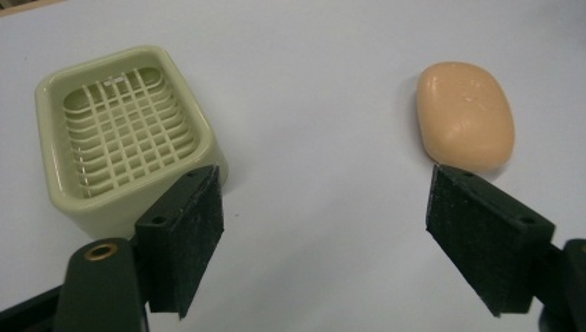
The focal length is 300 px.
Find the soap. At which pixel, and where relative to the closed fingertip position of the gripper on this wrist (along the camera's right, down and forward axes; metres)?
(466, 115), offset (0.096, -0.038, 0.068)

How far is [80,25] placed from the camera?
0.287m

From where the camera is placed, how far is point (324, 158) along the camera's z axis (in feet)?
0.637

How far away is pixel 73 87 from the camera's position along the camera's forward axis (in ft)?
0.662

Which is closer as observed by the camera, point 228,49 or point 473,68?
point 473,68

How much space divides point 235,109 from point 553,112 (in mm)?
231

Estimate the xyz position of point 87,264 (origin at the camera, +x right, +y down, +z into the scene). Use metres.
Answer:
(-0.042, 0.020, 0.060)

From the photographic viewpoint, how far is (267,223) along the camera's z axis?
0.169 metres

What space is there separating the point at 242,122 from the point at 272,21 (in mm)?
132

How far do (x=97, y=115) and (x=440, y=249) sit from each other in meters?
0.224

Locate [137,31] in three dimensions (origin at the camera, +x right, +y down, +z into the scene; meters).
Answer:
(-0.147, -0.128, 0.281)

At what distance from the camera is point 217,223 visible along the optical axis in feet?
0.306

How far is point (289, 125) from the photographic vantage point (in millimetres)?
211

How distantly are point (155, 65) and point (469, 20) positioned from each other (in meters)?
0.285

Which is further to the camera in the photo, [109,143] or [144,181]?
[109,143]

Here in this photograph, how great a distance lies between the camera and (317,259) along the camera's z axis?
6.17 inches

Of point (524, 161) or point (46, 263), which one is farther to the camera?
point (524, 161)

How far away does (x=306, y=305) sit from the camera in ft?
0.473
